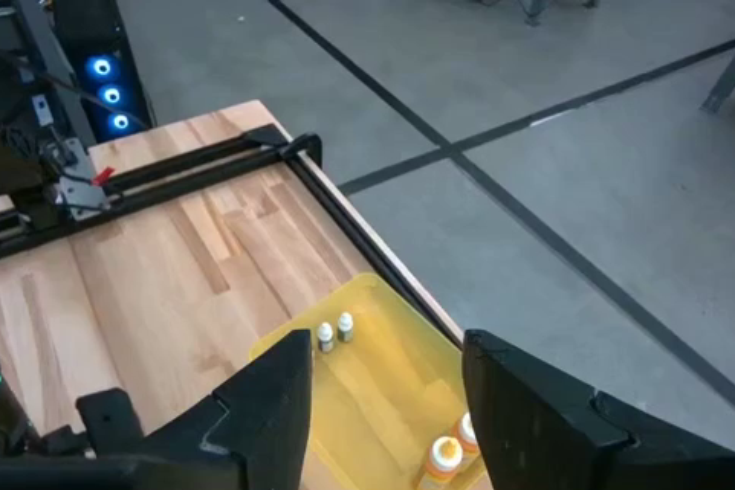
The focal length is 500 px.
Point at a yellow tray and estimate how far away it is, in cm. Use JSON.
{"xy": [388, 390], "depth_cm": 58.4}
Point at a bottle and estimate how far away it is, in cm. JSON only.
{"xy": [442, 460], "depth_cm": 44.1}
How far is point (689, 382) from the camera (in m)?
1.59
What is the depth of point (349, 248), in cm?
72.1
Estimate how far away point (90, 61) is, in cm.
185.1
